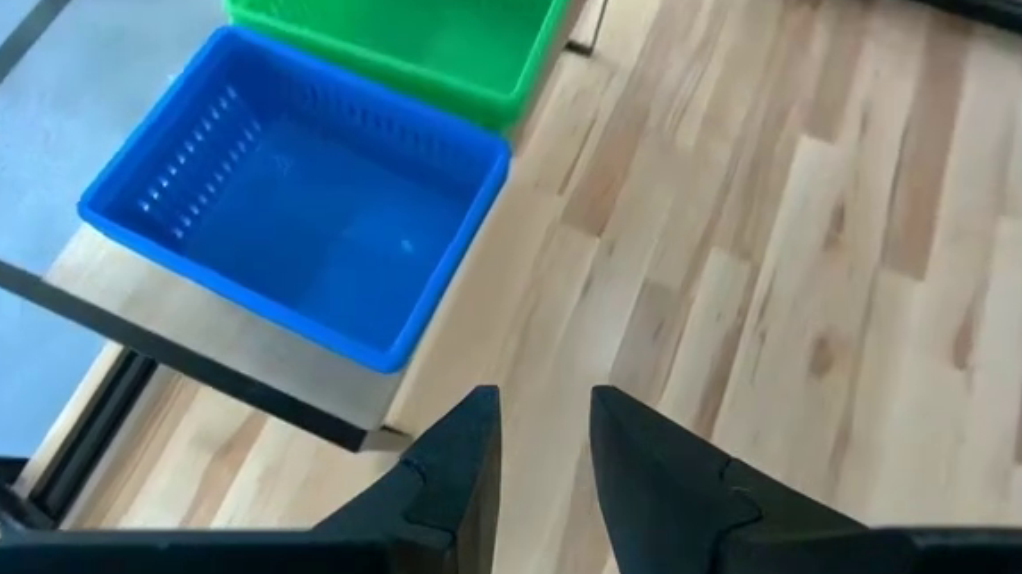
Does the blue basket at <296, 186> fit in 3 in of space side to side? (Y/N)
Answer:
N
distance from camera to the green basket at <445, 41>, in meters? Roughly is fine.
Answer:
roughly 0.36 m
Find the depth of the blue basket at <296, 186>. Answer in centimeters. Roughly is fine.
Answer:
roughly 31 cm
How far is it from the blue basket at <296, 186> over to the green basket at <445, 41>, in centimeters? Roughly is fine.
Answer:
roughly 14 cm
